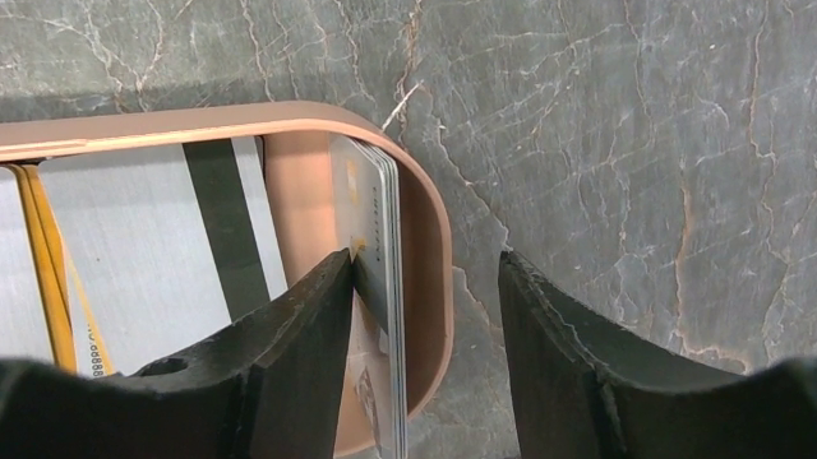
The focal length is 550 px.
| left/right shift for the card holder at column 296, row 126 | left: 1.2 inches |
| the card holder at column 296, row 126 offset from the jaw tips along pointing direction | 0.5 inches |
